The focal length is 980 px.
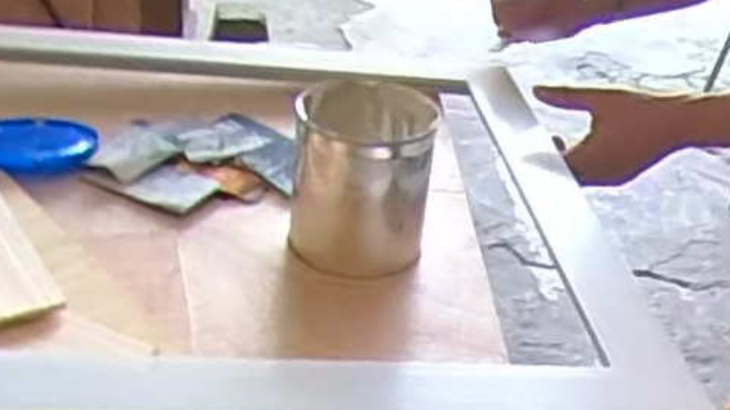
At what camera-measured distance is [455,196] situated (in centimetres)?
83.6

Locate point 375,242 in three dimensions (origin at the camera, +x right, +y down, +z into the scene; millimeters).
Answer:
(8, 29, 742)

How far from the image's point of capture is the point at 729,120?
2.785 feet

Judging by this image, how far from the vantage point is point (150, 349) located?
0.575 metres

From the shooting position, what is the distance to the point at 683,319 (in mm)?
2155

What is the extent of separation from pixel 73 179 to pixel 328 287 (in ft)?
0.795

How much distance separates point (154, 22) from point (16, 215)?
1.576 metres

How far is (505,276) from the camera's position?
227.4cm

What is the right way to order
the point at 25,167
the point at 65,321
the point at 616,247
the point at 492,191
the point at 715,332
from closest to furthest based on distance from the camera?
the point at 65,321
the point at 25,167
the point at 715,332
the point at 616,247
the point at 492,191

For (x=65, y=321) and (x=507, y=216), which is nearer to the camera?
(x=65, y=321)

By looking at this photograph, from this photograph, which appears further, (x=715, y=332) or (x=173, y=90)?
(x=715, y=332)

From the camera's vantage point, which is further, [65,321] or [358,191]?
[358,191]

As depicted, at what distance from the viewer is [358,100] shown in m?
0.739

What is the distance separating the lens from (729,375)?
201.8cm

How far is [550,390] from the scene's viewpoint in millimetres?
570

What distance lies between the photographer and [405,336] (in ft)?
2.157

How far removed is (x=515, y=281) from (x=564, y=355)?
0.278 m

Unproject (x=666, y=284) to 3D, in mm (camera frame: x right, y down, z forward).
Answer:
(694, 183, 2250)

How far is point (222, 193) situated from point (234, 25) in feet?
6.952

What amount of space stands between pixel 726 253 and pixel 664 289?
0.267 m

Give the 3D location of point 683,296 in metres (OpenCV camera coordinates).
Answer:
(0.724, 0.209, 2.221)

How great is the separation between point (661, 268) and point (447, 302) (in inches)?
69.27

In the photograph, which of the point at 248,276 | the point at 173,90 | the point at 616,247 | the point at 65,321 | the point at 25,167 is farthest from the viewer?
the point at 616,247
